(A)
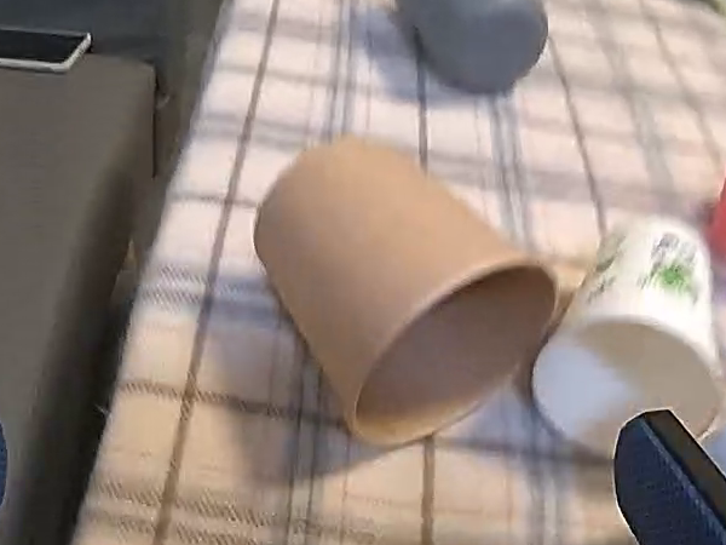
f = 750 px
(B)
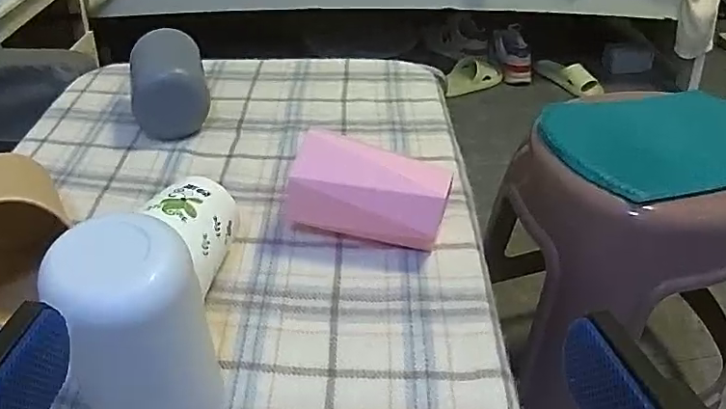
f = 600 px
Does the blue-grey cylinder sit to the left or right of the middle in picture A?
Right

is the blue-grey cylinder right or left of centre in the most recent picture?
Left

